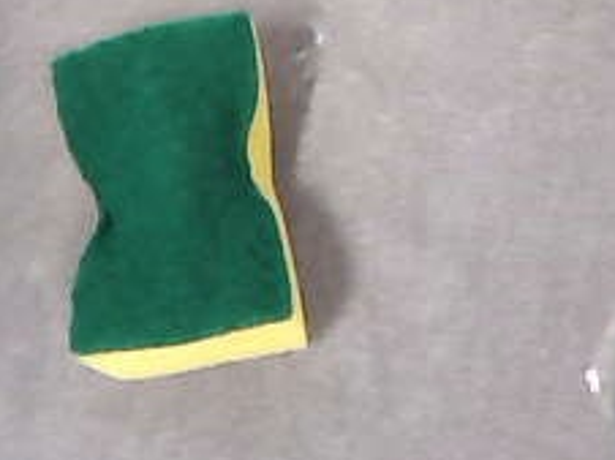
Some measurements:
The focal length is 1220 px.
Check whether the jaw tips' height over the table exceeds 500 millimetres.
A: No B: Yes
A: No
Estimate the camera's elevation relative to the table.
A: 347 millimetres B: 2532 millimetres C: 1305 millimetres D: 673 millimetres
A: 347 millimetres
